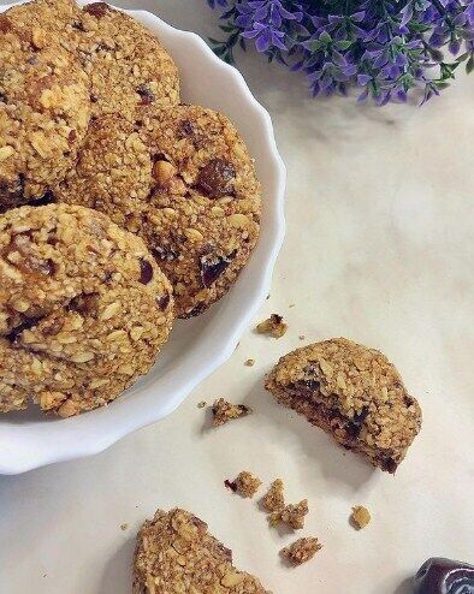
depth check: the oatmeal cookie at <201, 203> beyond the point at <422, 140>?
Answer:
no
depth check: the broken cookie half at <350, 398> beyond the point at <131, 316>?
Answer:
yes
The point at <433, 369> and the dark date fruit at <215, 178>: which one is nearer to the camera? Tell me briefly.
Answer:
The dark date fruit at <215, 178>, it seems.
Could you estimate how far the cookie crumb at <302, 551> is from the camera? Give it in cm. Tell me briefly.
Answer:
About 45.6 cm.
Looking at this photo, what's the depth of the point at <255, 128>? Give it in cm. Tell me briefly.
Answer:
I'd say 44.1 cm.
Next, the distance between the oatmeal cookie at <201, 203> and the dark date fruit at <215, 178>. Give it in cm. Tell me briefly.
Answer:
My estimate is 1.0 cm.
